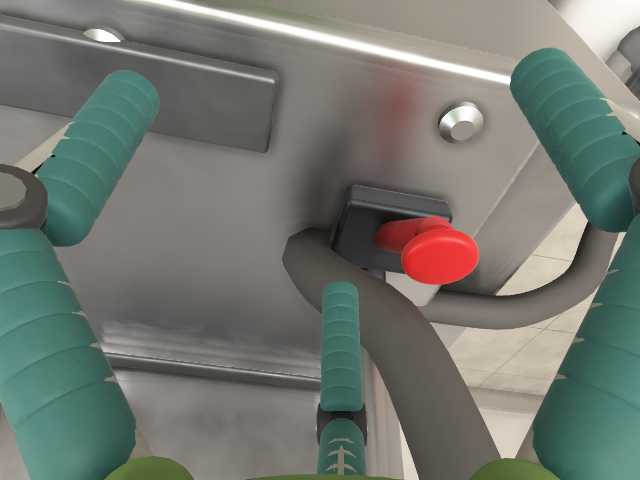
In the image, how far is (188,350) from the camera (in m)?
0.57

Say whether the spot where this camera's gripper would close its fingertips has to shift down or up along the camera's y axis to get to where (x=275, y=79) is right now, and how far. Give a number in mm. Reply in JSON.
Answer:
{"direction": "up", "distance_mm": 83}

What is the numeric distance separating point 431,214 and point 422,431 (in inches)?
7.36

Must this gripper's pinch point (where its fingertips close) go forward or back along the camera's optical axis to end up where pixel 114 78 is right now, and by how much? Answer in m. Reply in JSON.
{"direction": "back", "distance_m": 0.027}

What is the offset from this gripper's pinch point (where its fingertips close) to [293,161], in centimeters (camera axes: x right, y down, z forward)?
(-2.5, -4.2, 20.7)

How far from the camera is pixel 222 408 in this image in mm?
588

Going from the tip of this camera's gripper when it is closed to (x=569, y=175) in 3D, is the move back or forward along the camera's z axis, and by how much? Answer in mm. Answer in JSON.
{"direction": "back", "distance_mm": 50}

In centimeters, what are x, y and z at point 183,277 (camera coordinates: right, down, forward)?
(-14.4, 3.9, 45.1)

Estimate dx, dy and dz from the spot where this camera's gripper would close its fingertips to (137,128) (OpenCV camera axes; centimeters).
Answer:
(-4.6, -0.5, -3.1)

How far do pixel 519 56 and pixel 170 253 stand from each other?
0.36 meters

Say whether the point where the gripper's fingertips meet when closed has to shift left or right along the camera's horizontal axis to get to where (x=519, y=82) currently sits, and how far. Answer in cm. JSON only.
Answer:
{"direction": "right", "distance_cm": 4.2}

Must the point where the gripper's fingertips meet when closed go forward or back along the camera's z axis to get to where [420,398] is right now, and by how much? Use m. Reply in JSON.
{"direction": "forward", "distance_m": 0.074}

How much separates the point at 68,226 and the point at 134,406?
575mm

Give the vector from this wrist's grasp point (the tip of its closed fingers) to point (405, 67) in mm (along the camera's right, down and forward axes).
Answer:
(51, -92, 149)

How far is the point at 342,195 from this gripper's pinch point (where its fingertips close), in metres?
0.23

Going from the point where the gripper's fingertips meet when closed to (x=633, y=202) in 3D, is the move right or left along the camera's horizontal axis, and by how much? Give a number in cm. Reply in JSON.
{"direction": "right", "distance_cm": 4.5}

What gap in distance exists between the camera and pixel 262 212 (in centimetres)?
37.7

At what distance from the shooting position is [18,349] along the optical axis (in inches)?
2.30

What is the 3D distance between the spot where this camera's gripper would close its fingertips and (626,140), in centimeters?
7.4

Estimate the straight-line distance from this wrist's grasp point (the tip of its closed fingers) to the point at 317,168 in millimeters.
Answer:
215
